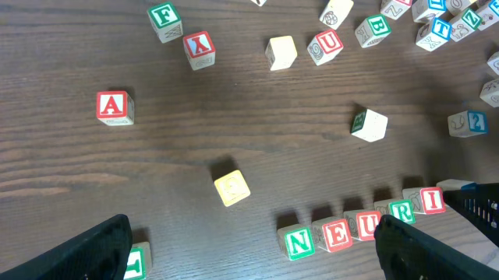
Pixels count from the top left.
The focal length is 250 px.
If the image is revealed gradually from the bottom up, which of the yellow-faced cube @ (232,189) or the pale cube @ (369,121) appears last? The pale cube
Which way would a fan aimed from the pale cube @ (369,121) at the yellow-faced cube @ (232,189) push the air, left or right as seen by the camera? Left
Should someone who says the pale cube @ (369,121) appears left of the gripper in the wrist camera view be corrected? Yes
